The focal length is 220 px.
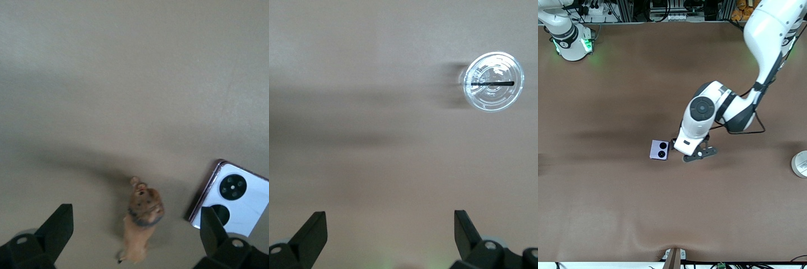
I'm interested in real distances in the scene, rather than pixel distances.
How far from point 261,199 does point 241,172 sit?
0.139ft

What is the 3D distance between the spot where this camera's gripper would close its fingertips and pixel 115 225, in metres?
0.107

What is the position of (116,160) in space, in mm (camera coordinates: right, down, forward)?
(-19, 29, 244)

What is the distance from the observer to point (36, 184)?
251 millimetres

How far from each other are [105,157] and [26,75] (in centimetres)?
11.7

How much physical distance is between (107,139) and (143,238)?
107 mm

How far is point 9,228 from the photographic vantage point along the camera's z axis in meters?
0.261

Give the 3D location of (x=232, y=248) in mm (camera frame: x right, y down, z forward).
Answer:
(46, 54, 97)

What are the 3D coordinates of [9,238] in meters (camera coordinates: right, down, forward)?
(-0.146, 0.123, 0.263)

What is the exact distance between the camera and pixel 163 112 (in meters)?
0.234

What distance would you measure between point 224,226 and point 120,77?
208 millimetres

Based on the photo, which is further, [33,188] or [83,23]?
[33,188]

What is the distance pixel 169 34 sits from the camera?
219 mm

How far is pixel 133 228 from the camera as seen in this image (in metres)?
0.205

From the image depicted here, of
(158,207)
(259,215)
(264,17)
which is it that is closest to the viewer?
(158,207)

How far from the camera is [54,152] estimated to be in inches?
9.59

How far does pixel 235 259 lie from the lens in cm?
8.9

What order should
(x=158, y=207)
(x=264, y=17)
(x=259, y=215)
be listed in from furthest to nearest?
1. (x=259, y=215)
2. (x=264, y=17)
3. (x=158, y=207)

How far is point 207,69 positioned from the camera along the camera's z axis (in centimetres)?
22.4

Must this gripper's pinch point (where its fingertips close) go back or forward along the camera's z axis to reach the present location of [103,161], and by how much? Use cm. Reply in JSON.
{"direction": "forward", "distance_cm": 8.1}

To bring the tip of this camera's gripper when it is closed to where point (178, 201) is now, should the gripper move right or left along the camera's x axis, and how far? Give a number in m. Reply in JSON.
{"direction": "right", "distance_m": 0.051}

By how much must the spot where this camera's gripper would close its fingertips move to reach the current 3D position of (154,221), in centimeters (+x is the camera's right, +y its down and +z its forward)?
(1.6, 1.3, 2.8)

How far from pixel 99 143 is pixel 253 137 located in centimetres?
17.3

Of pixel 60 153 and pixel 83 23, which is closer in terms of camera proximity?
pixel 83 23

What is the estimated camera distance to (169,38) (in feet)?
0.720

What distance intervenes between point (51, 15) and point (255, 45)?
210mm

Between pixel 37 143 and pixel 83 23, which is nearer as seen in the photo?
pixel 83 23
